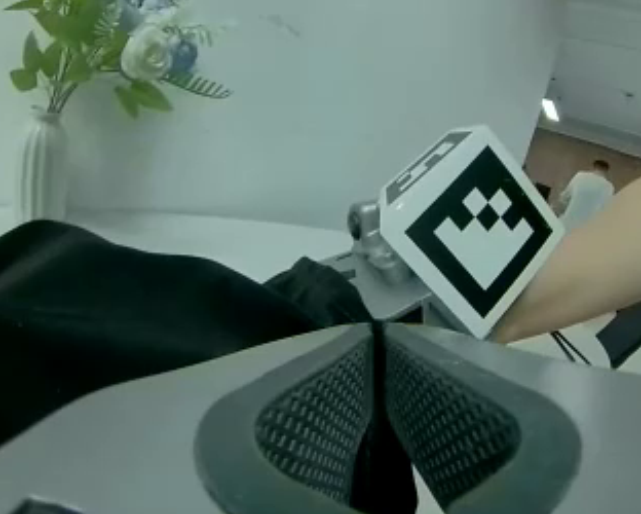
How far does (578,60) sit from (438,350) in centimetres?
430.2

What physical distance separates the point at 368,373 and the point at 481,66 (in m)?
1.155

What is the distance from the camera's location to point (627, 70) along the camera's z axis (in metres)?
2.005

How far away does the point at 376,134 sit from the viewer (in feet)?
2.212

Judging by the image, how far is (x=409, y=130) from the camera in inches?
29.72

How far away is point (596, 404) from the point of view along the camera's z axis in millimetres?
54

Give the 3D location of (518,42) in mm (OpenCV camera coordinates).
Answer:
(869, -923, 976)

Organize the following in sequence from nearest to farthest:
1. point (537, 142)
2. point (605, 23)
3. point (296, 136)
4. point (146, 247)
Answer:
point (146, 247), point (296, 136), point (605, 23), point (537, 142)

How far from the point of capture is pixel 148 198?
1.422 ft

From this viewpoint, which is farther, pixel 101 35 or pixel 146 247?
pixel 146 247

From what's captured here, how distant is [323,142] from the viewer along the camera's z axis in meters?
0.588

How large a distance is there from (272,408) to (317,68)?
54.9 cm

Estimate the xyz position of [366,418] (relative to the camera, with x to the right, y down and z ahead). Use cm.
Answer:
(1.5, 6.0, 11.3)

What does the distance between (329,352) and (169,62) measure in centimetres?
24.2

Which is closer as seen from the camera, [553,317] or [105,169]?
[553,317]

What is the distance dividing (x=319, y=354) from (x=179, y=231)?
0.390m

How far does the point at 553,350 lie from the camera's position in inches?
15.11

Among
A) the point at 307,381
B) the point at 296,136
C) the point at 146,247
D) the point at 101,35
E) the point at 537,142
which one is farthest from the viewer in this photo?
the point at 537,142

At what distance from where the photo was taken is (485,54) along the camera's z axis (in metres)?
0.835

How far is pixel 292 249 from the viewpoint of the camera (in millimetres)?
485

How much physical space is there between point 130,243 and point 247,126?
0.248 m

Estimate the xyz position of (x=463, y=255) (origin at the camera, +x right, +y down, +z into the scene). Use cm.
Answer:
(5.7, 0.1, 11.9)

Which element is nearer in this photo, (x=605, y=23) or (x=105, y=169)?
(x=105, y=169)
